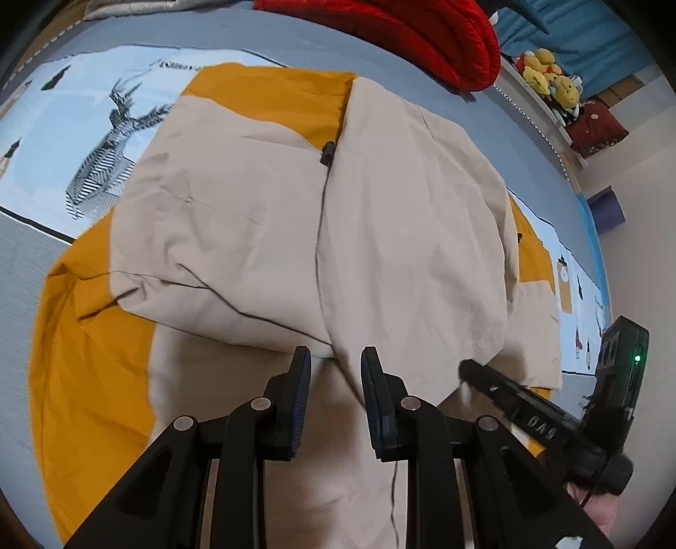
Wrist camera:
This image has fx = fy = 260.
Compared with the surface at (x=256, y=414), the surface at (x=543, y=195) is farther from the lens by 423 millimetres.
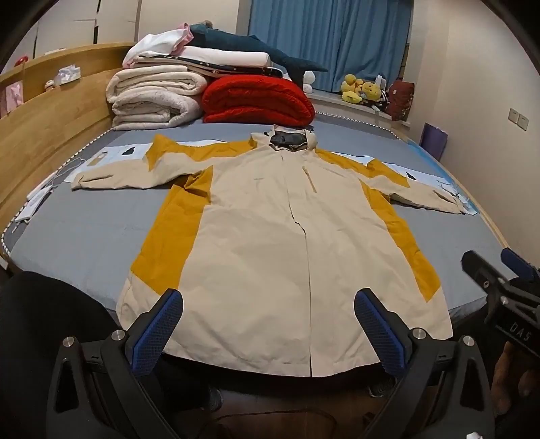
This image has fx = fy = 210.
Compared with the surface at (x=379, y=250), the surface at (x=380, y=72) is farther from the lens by 1112 millimetres.
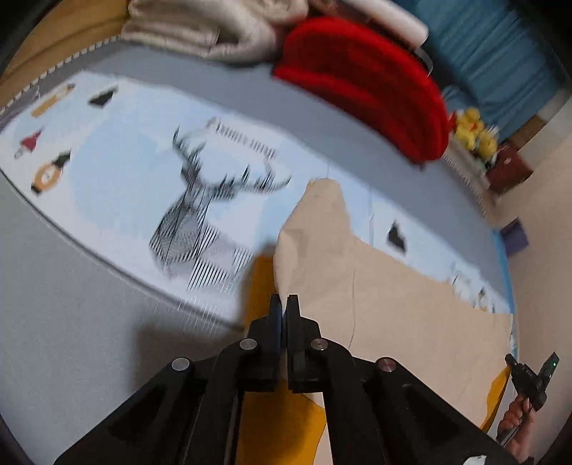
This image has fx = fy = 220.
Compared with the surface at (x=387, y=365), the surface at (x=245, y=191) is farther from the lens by 199 millimetres.
